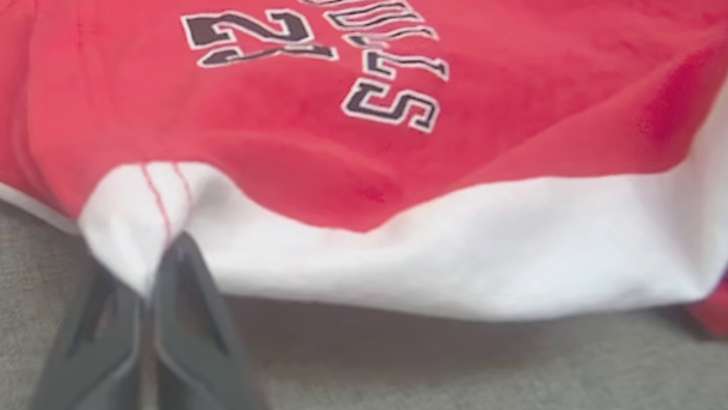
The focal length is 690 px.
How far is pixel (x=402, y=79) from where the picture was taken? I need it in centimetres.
17 centimetres
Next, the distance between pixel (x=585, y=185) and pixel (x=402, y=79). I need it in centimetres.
4 centimetres
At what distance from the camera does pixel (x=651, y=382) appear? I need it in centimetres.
20 centimetres
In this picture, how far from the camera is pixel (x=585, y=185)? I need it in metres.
0.16 metres
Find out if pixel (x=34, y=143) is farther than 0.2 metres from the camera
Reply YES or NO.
NO
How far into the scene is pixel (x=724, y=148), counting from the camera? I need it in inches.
7 inches
